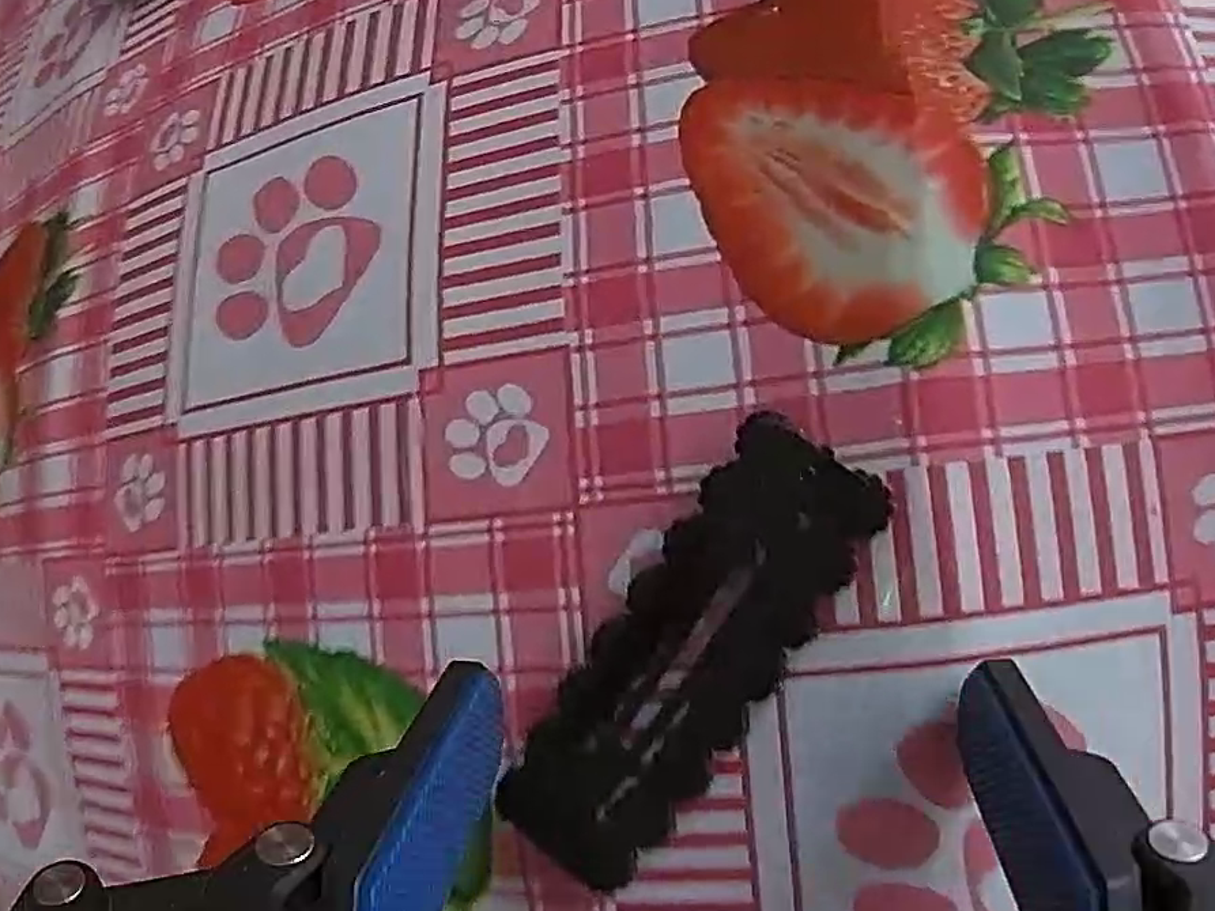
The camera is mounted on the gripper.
Q1. Tell me how wide the black hair clip at pixel x=663, y=692 is. (in cm)
A1. 2.6 cm.

Q2. i need the depth for the black hair clip at pixel x=663, y=692
(in cm)
A2. 12.9 cm.

